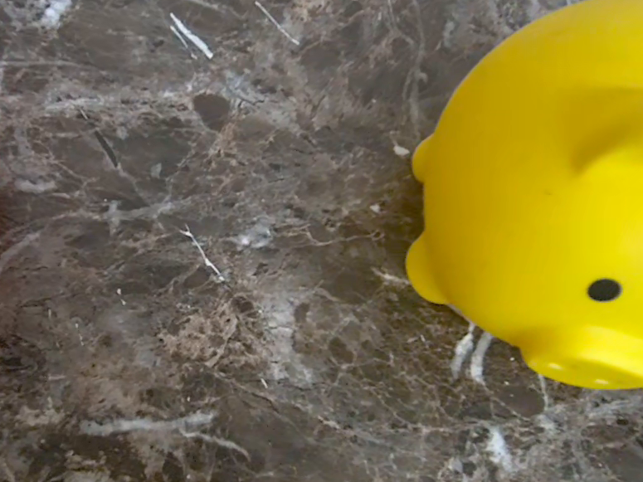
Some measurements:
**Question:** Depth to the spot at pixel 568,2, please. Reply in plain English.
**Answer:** Approximately 35.2 cm.

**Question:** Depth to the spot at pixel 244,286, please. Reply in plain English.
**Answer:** Approximately 21.8 cm.

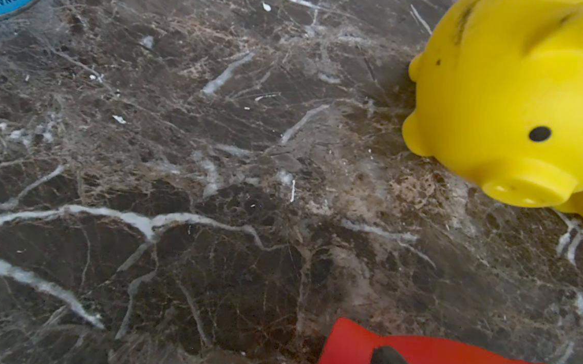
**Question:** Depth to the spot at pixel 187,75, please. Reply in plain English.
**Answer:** Approximately 19.7 cm.

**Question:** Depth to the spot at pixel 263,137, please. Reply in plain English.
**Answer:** Approximately 20.3 cm.

